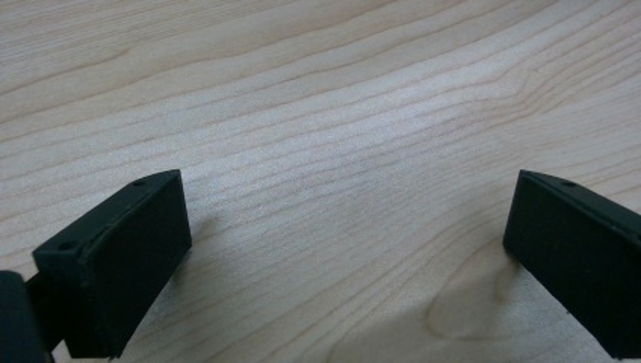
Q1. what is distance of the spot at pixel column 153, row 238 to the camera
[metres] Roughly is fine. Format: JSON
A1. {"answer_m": 0.07}

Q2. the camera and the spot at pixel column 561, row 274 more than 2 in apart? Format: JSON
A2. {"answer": true}

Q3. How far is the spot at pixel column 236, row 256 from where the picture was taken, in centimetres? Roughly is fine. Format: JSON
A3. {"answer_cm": 10}

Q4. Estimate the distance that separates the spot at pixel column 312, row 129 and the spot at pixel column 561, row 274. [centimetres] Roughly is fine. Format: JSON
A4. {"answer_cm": 9}

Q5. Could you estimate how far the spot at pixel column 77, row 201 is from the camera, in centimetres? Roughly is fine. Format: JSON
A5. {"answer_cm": 11}

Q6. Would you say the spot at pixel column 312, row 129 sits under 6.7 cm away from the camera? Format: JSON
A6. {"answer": false}

